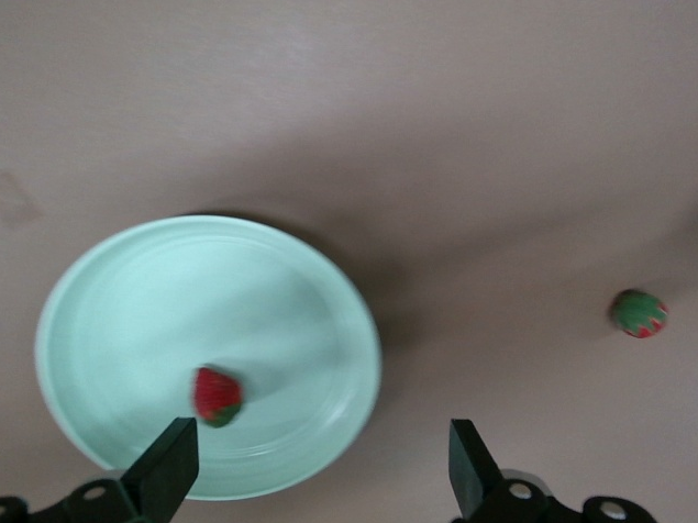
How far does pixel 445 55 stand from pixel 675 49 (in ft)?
0.461

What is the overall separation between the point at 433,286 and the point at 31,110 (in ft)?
0.826

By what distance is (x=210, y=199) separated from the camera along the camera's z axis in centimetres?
25.1

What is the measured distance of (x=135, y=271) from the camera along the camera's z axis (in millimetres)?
250

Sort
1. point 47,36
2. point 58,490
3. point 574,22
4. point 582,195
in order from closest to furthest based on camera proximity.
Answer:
point 47,36 → point 574,22 → point 582,195 → point 58,490

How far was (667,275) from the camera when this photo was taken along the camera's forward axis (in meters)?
0.300

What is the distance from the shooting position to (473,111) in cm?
25.1

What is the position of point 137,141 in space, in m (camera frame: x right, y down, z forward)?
(-0.118, -0.067, 0.237)

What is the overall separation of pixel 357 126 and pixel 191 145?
0.311 ft

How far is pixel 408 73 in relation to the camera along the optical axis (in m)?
0.241

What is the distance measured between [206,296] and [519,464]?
27.8 centimetres

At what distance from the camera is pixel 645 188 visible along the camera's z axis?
27.8 centimetres

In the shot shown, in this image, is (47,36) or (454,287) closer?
(47,36)

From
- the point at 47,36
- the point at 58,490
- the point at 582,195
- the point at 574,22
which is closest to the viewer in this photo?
the point at 47,36

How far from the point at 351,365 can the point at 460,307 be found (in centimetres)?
8.4

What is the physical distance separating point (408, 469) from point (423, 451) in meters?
0.021

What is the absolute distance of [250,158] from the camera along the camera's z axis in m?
0.246

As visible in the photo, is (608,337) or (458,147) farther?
(608,337)

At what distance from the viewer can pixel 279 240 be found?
242 mm

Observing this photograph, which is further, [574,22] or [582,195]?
[582,195]

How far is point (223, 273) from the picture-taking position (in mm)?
260

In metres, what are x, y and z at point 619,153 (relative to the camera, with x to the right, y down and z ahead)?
(0.172, -0.069, 0.268)

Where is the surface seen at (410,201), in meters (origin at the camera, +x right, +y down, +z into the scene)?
(0.038, -0.037, 0.264)
